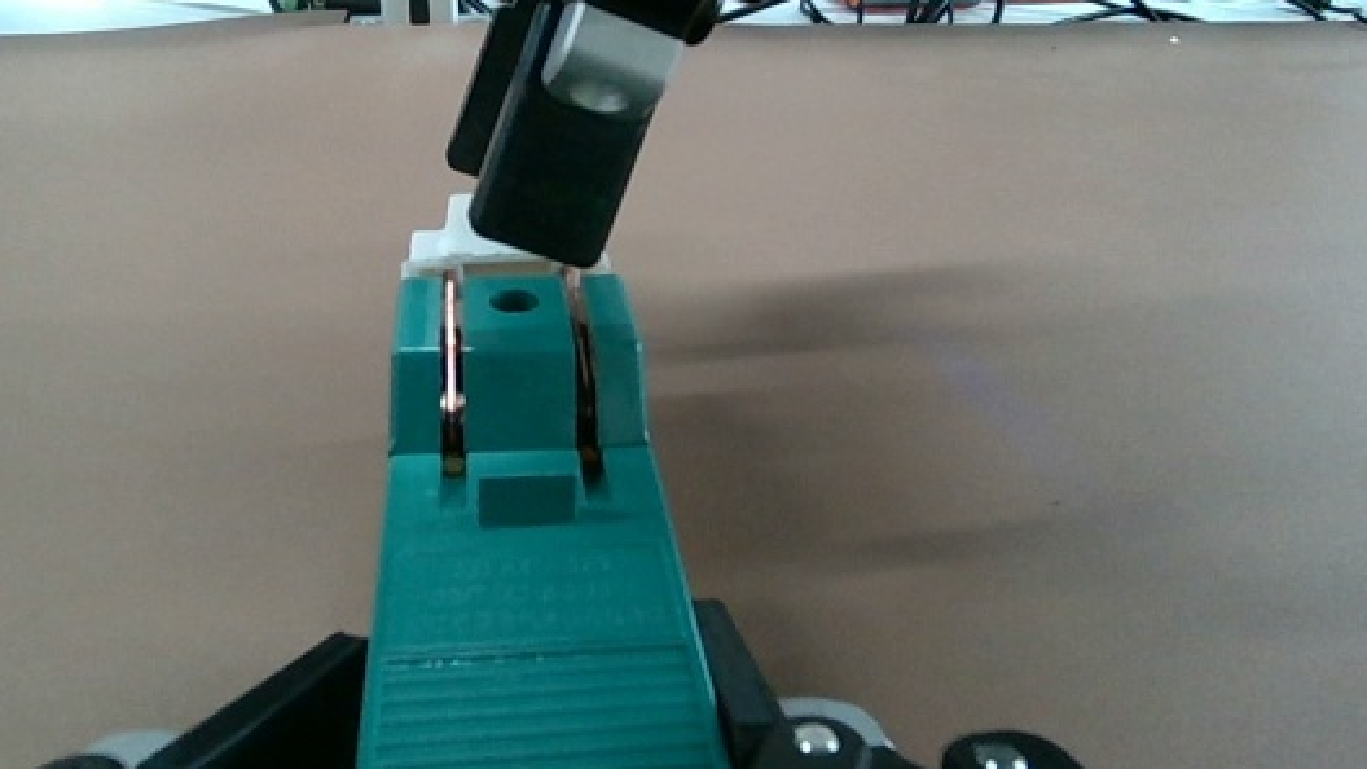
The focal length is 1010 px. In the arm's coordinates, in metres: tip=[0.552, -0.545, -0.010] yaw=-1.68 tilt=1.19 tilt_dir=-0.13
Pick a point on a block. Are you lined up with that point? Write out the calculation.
Block: pixel (524, 573)
Where the gripper would land if lowered straight down: (527, 651)
Offset right in the image ≈ 0.000 m
Offset up in the image ≈ -0.019 m (measured in the arm's xy plane; from this camera angle, the point appears above the landing spot)
Image right, in the arm's axes = (cos(yaw), sin(yaw)) = (cos(-1.68), sin(-1.68)) = (-0.109, -0.994)
Image up, in the arm's axes = (-sin(yaw), cos(yaw)) = (0.994, -0.109)
Move = offset right × image right + offset up × image up = 0.000 × (-0.109, -0.994) + (-0.019) × (0.994, -0.109) = (-0.019, 0.002) m
New position = tip + move = (0.552, -0.545) + (-0.019, 0.002) = (0.533, -0.543) m
Distance to move = √((-0.019)² + 0.002²) = 0.019 m
Lined up (within 0.02 m)? 0.019 < 0.02, so yes
